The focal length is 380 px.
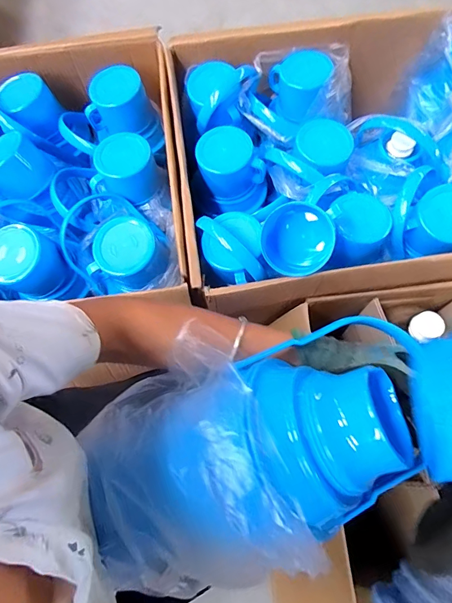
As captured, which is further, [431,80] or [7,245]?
[431,80]

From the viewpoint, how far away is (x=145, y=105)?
769mm

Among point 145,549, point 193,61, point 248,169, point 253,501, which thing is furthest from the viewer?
point 193,61

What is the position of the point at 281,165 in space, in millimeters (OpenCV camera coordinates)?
(100, -245, 691)

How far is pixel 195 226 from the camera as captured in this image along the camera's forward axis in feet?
2.02

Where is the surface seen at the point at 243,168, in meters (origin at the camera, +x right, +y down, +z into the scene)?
(0.032, -0.238, 0.688)

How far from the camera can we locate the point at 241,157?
66.8 cm

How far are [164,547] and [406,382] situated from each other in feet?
0.87

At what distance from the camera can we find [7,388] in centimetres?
24.9

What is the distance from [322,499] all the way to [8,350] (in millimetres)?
256

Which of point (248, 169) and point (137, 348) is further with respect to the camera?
point (248, 169)

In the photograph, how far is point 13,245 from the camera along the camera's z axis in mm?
611

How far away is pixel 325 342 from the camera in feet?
1.30

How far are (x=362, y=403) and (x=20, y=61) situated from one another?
0.87 meters

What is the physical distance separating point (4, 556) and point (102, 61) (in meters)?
0.86

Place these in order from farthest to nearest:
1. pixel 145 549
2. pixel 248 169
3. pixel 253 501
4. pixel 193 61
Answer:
pixel 193 61 > pixel 248 169 > pixel 145 549 > pixel 253 501

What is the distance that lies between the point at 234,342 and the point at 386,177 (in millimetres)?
512

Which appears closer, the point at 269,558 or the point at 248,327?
the point at 269,558

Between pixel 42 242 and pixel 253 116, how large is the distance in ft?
1.48

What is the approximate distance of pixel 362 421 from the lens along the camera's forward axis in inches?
11.54

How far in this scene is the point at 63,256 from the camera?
0.67 m

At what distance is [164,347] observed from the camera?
0.38m

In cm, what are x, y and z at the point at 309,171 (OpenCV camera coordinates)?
(14.4, -22.5, 66.0)
